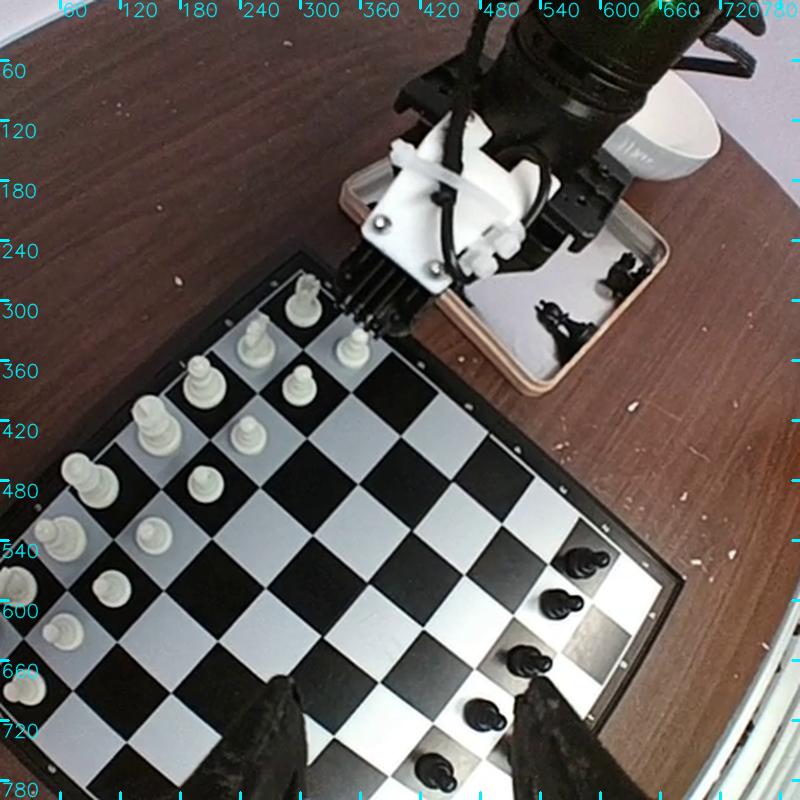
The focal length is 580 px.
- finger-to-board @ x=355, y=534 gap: 16.3 centimetres
